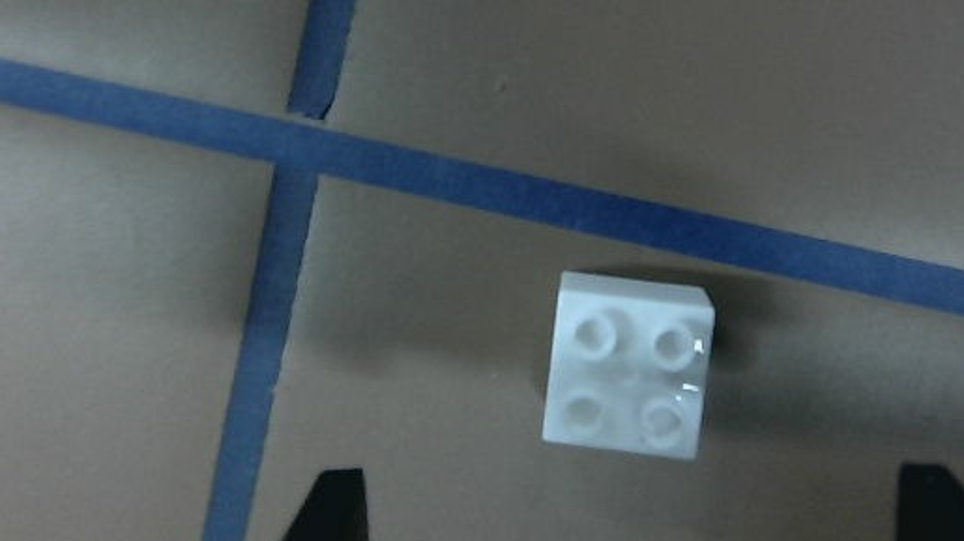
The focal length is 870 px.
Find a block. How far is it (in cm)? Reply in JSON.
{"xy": [631, 341], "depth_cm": 17.5}
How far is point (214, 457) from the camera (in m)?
0.20
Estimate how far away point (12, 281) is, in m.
0.20
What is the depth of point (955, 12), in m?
0.19
